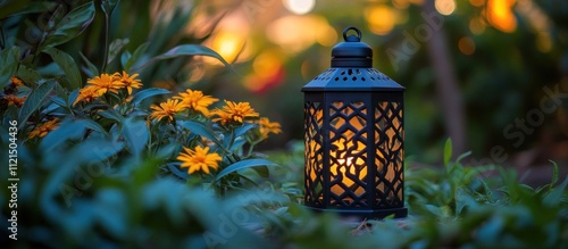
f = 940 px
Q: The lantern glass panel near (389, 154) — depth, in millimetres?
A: 1227
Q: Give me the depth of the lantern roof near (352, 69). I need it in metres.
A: 1.24
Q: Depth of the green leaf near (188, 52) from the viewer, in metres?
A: 1.33
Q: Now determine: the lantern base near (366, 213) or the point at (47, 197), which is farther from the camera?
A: lantern base near (366, 213)
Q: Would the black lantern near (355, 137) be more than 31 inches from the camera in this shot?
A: yes
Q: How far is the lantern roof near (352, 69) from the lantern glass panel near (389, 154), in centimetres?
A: 12
